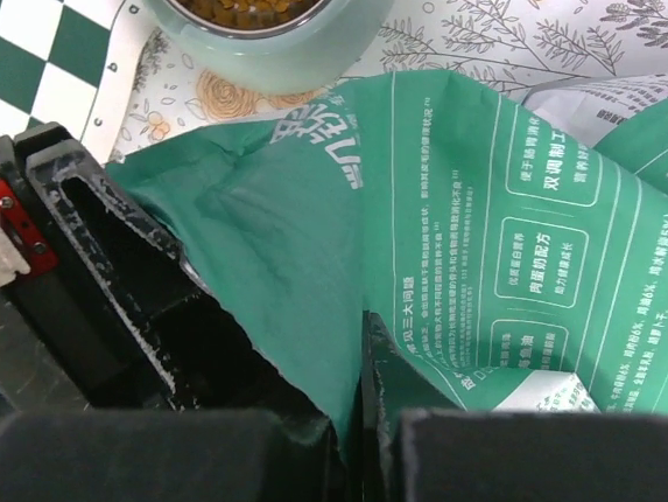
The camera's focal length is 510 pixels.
Work out how far the pale green round bowl at (260, 58) is from the spot at pixel (634, 58). A rough figure will do. -> Around 21 cm.
So how much further back is the pale green round bowl at (260, 58) than the spot at pixel (289, 277), then? A rough figure will do. -> The pale green round bowl at (260, 58) is 17 cm farther back.
How far off is the spot at pixel (289, 277) from the spot at pixel (58, 104)? A rough figure will do. -> 30 cm
Between the spot at pixel (58, 104) and the spot at pixel (313, 264), which is further from where the shot was taken? -> The spot at pixel (58, 104), it's more distant.
